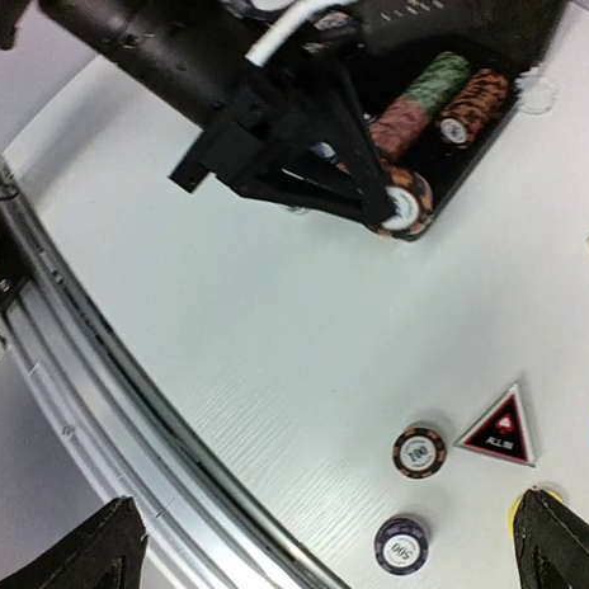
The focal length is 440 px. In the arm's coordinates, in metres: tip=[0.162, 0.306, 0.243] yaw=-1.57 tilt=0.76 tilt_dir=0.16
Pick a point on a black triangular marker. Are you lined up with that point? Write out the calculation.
Black triangular marker: at (500, 430)
Spot straight below the gripper: (375, 460)
Gap right in the picture ≈ 0.101 m
Gap up in the picture ≈ 0.018 m
Picture right, in the arm's axes = (cos(yaw), sin(yaw)) = (cos(-1.57), sin(-1.57)) = (0.001, -1.000)
Picture up, in the arm's axes = (-sin(yaw), cos(yaw)) = (1.000, 0.001)
Move = gap right · picture right + gap up · picture up = 0.101 · (0.001, -1.000) + 0.018 · (1.000, 0.001) = (0.018, -0.101) m
Goal = tip + move = (0.162, 0.306) + (0.018, -0.101) = (0.180, 0.205) m
Distance to move = √(0.018² + (-0.101)²) = 0.103 m
Lined up (within 0.02 m)? 0.103 ≥ 0.02, so no
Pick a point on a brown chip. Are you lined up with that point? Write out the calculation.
Brown chip: at (422, 450)
Spot straight below the gripper: (375, 460)
Gap right in the picture ≈ 0.037 m
Gap up in the picture ≈ 0.008 m
Picture right, in the arm's axes = (cos(yaw), sin(yaw)) = (cos(-1.57), sin(-1.57)) = (0.001, -1.000)
Picture up, in the arm's axes = (-sin(yaw), cos(yaw)) = (1.000, 0.001)
Move = gap right · picture right + gap up · picture up = 0.037 · (0.001, -1.000) + 0.008 · (1.000, 0.001) = (0.008, -0.037) m
Goal = tip + move = (0.162, 0.306) + (0.008, -0.037) = (0.170, 0.269) m
Distance to move = √(0.008² + (-0.037)²) = 0.038 m
Lined up (within 0.02 m)? 0.038 ≥ 0.02, so no
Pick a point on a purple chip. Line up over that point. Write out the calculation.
Purple chip: at (401, 545)
Spot straight below the gripper: (375, 460)
Gap right in the picture ≈ 0.020 m
Gap up in the picture ≈ -0.064 m
Picture right, in the arm's axes = (cos(yaw), sin(yaw)) = (cos(-1.57), sin(-1.57)) = (0.001, -1.000)
Picture up, in the arm's axes = (-sin(yaw), cos(yaw)) = (1.000, 0.001)
Move = gap right · picture right + gap up · picture up = 0.020 · (0.001, -1.000) + (-0.064) · (1.000, 0.001) = (-0.064, -0.020) m
Goal = tip + move = (0.162, 0.306) + (-0.064, -0.020) = (0.098, 0.286) m
Distance to move = √((-0.064)² + (-0.020)²) = 0.067 m
Lined up before moving (within 0.02 m)? 0.067 ≥ 0.02, so no
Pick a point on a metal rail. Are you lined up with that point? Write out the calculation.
Metal rail: at (125, 406)
Spot straight below the gripper: (375, 460)
Gap right in the picture ≈ -0.224 m
Gap up in the picture ≈ 0.041 m
Picture right, in the arm's axes = (cos(yaw), sin(yaw)) = (cos(-1.57), sin(-1.57)) = (0.001, -1.000)
Picture up, in the arm's axes = (-sin(yaw), cos(yaw)) = (1.000, 0.001)
Move = gap right · picture right + gap up · picture up = -0.224 · (0.001, -1.000) + 0.041 · (1.000, 0.001) = (0.041, 0.224) m
Goal = tip + move = (0.162, 0.306) + (0.041, 0.224) = (0.203, 0.530) m
Distance to move = √(0.041² + 0.224²) = 0.228 m
Lined up (within 0.02 m)? 0.228 ≥ 0.02, so no
